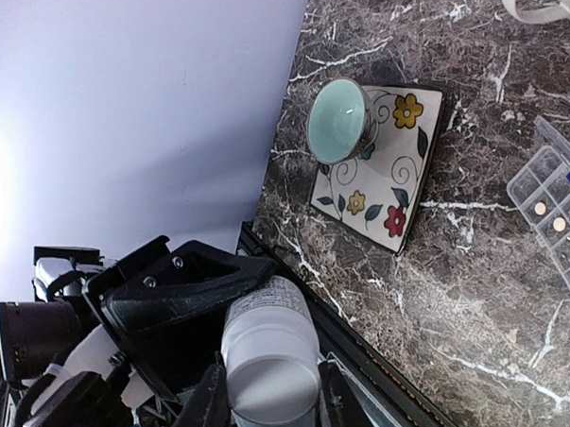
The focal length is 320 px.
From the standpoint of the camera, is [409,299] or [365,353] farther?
[365,353]

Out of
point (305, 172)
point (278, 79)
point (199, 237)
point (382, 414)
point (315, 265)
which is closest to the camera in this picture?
point (382, 414)

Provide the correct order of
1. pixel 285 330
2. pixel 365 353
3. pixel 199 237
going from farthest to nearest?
1. pixel 199 237
2. pixel 365 353
3. pixel 285 330

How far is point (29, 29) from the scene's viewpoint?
425mm

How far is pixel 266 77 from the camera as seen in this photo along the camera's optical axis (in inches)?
27.31

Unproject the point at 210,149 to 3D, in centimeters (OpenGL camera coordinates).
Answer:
(-16.5, 14.1, -69.5)

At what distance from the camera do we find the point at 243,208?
0.782 metres

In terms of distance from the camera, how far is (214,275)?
0.518 ft

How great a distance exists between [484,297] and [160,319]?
309 mm

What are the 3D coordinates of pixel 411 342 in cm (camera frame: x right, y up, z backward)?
(15.7, -15.8, -35.8)

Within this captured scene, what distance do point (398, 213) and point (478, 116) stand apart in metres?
0.154

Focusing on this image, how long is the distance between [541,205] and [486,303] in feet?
0.375

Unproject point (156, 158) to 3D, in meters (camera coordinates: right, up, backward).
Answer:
(-0.273, 0.118, -0.646)

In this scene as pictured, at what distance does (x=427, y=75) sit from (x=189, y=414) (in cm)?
43.0

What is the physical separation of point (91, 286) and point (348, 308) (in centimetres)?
38.7

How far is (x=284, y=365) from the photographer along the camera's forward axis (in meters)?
0.082

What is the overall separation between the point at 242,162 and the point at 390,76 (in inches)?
16.35

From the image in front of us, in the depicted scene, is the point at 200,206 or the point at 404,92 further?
the point at 200,206

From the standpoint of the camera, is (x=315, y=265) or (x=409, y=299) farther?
(x=315, y=265)

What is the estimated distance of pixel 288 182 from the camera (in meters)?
0.636

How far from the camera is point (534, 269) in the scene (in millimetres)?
243

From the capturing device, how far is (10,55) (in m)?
0.423

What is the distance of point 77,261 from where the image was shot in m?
0.436
